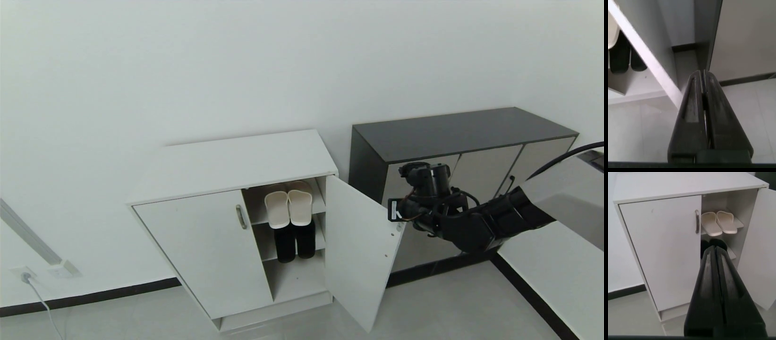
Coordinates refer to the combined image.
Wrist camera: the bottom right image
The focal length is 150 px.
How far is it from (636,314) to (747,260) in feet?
2.661

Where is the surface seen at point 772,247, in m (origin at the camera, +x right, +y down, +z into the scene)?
(0.359, -0.037, 0.659)

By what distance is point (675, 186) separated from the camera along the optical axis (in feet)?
1.660

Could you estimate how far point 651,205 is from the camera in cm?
47.7

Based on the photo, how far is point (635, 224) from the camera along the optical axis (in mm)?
499

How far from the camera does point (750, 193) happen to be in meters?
0.655

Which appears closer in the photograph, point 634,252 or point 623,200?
point 623,200

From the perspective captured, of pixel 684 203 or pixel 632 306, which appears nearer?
pixel 684 203

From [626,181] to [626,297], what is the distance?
85.5 centimetres

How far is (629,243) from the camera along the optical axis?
0.533 m

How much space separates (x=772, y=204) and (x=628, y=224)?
1.698 feet

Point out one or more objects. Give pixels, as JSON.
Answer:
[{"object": "black slippers", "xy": [718, 242]}]

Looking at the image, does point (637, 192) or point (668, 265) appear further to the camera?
point (668, 265)

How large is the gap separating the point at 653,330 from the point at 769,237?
2.883ft

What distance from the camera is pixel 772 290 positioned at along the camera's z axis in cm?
77.6

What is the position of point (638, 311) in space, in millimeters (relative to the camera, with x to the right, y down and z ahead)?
(-368, 380, 1077)

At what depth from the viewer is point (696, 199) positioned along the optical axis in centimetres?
50.9

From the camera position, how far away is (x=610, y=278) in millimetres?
1031
